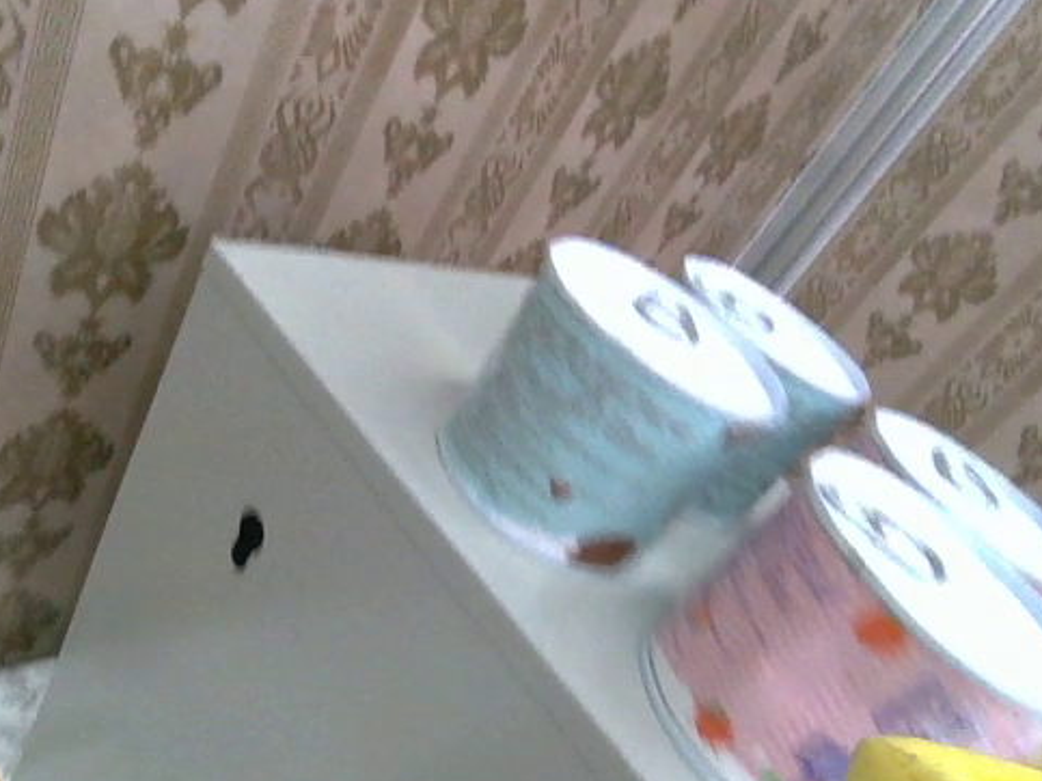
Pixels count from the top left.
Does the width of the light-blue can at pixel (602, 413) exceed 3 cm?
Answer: Yes
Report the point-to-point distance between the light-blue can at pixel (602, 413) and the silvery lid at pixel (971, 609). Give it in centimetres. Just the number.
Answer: 9.0
